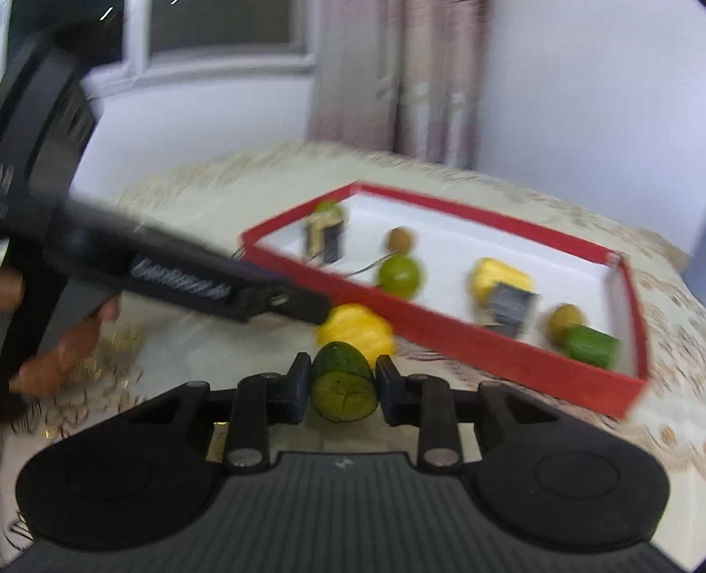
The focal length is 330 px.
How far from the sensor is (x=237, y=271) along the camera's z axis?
4.48 inches

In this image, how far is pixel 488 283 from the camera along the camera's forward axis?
0.769 feet

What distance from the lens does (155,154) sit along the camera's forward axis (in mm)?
809

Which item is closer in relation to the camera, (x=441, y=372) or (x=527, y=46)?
(x=441, y=372)

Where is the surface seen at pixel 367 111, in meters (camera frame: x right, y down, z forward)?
(0.045, -0.499, 0.865)

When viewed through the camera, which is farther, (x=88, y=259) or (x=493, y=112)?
(x=493, y=112)

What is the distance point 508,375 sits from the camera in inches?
7.16

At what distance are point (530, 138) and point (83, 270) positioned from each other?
4.274 ft

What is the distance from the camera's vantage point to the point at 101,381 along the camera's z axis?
155mm

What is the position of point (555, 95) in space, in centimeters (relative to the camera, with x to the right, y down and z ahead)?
(70.8, -65.2, 86.1)

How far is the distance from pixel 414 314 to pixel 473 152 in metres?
1.206

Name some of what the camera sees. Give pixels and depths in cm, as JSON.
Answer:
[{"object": "red tray", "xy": [512, 355], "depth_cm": 17.3}, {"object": "yellow fruit chunk", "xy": [355, 330], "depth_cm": 18.8}]

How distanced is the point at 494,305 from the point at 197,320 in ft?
0.659

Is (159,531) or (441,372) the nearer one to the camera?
(159,531)

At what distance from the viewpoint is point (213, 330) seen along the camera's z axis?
0.210 meters

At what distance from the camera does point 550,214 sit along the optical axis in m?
0.441

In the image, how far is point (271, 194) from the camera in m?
0.443

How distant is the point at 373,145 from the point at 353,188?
23.84 inches
